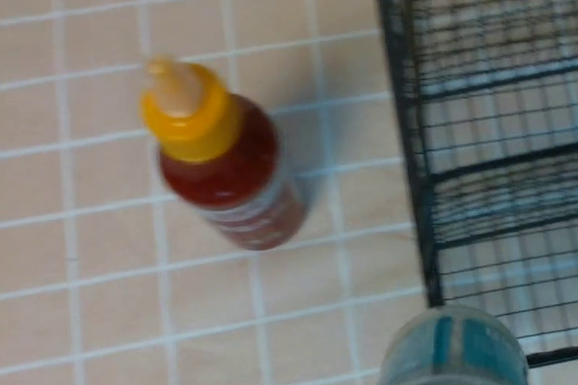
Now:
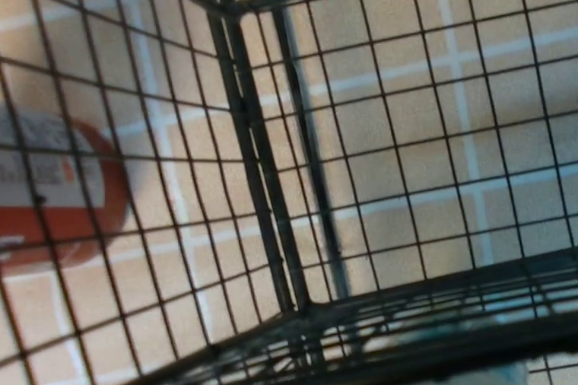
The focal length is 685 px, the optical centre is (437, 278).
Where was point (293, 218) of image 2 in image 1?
[398, 228]
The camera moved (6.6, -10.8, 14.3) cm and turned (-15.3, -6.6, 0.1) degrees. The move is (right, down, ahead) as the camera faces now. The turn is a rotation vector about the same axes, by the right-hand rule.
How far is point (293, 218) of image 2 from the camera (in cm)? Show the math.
Same point in image 1: (398, 228)
Lens distortion: small
Corrected for the turn = (398, 228) rotated by (15.3, 6.6, -0.1) degrees = (477, 36)
Disparity in x = 477 - 293 = 184 px
Pixels from centre = 477 - 437 = 40 px
Depth = (focal length × move right - pixels from centre × move ahead) / disparity = (685 × 6.6 - 40 × 14.3) / 184 = (4521 - 572) / 184 = 3949 / 184 = 21.5 cm
